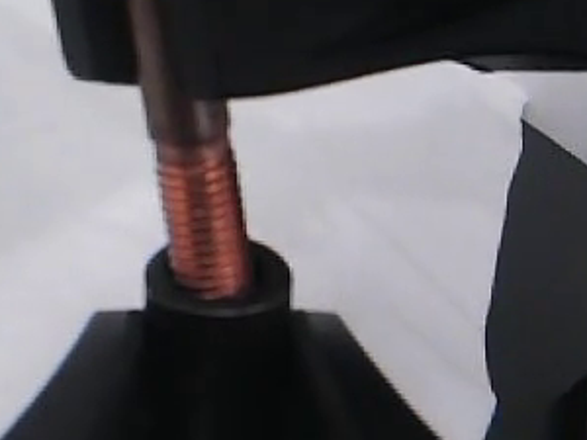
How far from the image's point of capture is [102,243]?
0.358 m

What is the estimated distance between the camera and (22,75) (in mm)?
404

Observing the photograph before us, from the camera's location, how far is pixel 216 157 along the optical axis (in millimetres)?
101

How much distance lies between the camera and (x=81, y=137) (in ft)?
1.299

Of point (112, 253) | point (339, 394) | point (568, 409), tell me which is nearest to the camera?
point (339, 394)

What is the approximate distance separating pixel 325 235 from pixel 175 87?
0.345 m

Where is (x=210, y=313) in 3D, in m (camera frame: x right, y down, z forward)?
(-0.009, 0.010, 0.103)

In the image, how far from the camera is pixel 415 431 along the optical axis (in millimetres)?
91

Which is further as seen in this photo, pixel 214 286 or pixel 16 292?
pixel 16 292

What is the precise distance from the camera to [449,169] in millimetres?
561

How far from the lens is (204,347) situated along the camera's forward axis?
4.11 inches

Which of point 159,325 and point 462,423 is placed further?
point 462,423

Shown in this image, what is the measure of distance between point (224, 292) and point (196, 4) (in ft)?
0.103

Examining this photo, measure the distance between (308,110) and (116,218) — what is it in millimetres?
173

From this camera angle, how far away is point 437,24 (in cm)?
11.5

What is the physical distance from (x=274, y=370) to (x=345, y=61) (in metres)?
0.036

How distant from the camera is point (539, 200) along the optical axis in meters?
0.596

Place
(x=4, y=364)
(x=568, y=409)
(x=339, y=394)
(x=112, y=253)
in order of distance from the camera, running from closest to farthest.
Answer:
(x=339, y=394), (x=4, y=364), (x=112, y=253), (x=568, y=409)

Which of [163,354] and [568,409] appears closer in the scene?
[163,354]

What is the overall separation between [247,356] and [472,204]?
17.71 inches

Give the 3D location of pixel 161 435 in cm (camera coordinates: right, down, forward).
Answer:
(-1.5, 2.4, 11.2)

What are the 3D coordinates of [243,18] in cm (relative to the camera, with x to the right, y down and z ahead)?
(-0.5, -2.1, 10.1)

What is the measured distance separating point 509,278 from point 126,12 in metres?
0.431
